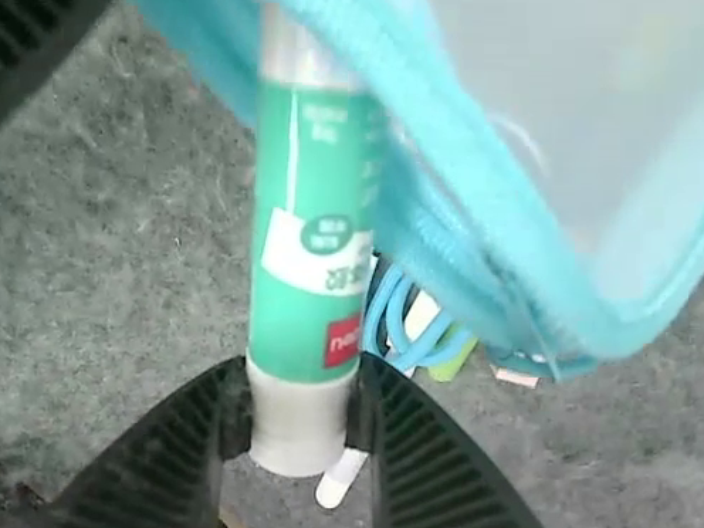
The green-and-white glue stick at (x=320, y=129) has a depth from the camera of 10 cm.
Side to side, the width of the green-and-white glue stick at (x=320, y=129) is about 2 cm.
